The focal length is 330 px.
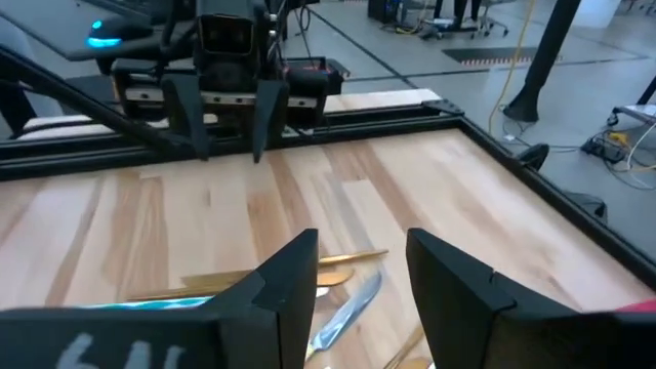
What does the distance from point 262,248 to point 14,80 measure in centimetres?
34.5

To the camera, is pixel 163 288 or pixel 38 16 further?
pixel 38 16

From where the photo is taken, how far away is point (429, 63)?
3.613m

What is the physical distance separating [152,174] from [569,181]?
2.341 m

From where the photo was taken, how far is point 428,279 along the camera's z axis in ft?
0.280

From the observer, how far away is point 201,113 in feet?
0.906

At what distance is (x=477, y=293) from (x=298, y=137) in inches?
19.32

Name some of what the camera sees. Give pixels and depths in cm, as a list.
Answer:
- blade (343, 308): 32.2 cm

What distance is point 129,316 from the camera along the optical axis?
0.036 metres

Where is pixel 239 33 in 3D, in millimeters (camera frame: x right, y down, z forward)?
(-76, -125, 270)

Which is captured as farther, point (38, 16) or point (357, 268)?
point (38, 16)

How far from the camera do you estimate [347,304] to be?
1.067 feet

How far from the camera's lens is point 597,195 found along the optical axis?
6.419 feet

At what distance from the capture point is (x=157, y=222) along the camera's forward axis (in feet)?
1.296

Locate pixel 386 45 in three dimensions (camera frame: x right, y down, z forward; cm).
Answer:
(66.6, -171.5, 404.3)

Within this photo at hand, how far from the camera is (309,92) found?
12.34 inches

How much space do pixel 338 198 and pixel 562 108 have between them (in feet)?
10.637
